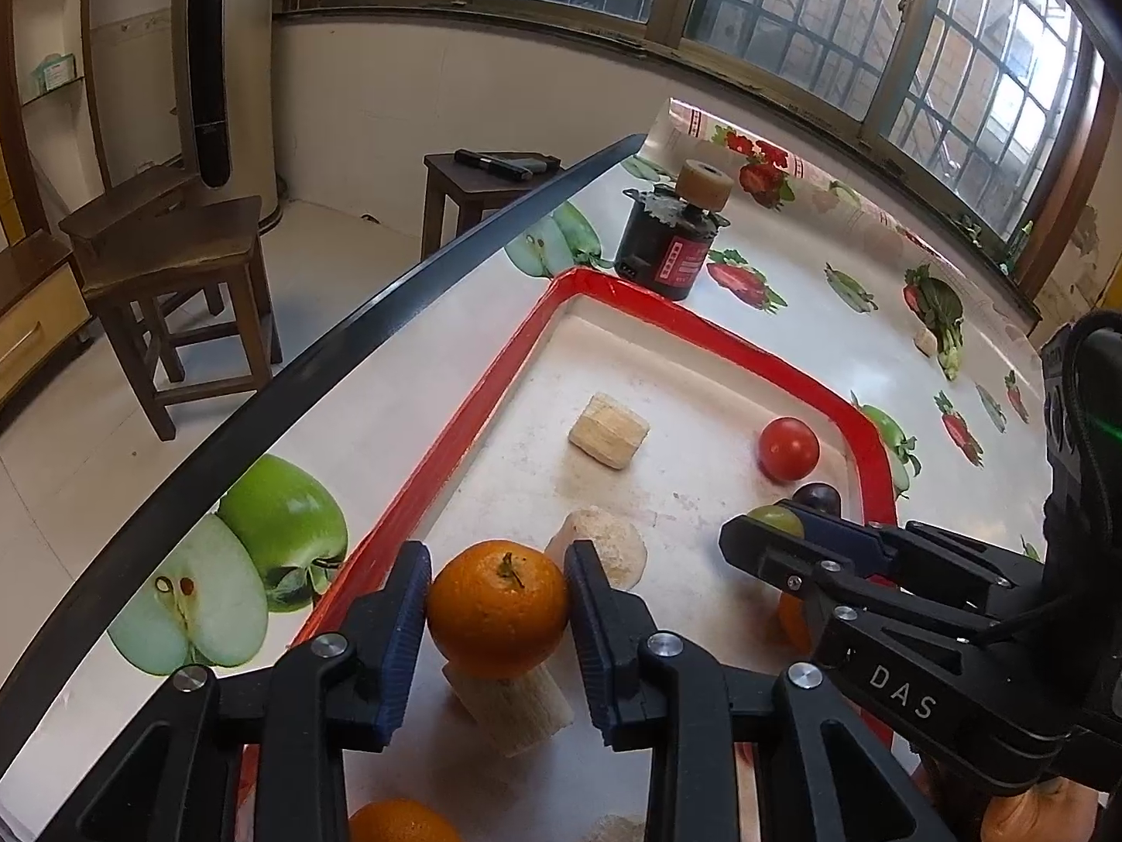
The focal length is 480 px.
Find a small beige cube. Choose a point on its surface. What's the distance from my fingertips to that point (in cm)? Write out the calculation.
Where the fingertips would meet: pixel (494, 555), depth ≈ 13.1 cm
Small beige cube: pixel (607, 431), depth ≈ 18.3 cm
Forward = object depth - fingertip depth = 18.3 - 13.1 = 5.2 cm
Right of the fingertips ≈ 4.4 cm
Down from the fingertips ≈ -3.5 cm
Straight-line distance = sqrt(forward^2 + right^2 + down^2) = sqrt(5.2^2 + 4.4^2 + (-3.5)^2) = 7.7 cm
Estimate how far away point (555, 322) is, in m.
0.24
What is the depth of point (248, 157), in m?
1.37
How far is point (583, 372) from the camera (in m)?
0.23
